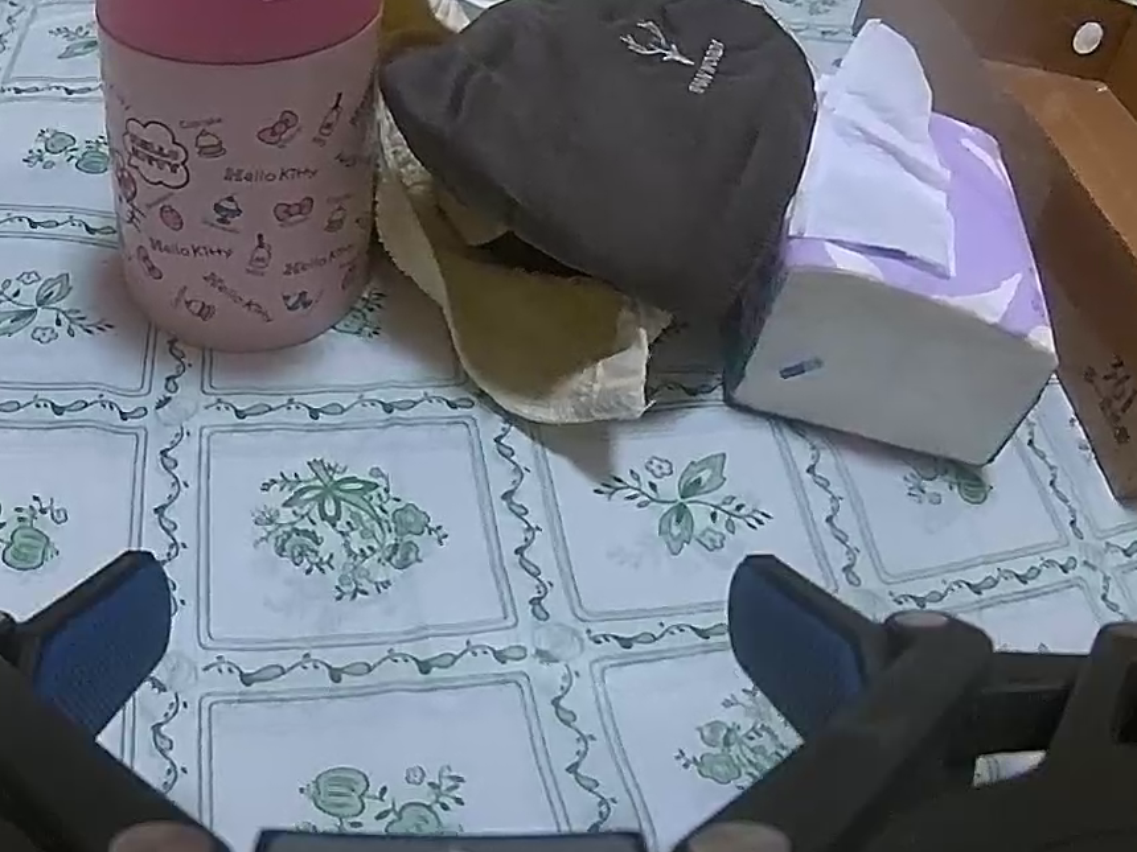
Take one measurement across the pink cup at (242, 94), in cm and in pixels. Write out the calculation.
Real size ≈ 7.7 cm
Opposite edges: (105, 81), (372, 108)
Size in pixels = √((372 - 105)² + (108 - 81)²) = 268 px
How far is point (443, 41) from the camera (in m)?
0.304
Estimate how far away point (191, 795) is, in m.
0.213
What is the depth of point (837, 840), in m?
0.060
